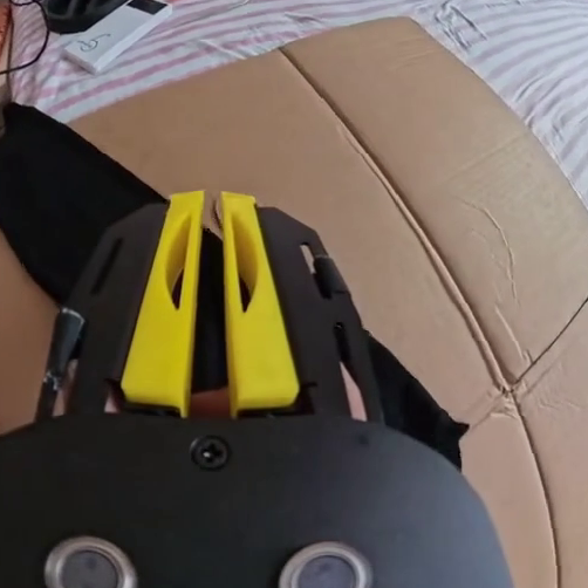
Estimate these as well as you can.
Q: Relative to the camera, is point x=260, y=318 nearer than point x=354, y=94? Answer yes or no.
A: yes
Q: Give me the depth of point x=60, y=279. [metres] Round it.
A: 0.28 meters
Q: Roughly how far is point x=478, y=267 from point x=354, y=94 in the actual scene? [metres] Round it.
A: 0.26 meters
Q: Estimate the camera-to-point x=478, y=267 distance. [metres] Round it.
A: 0.34 meters
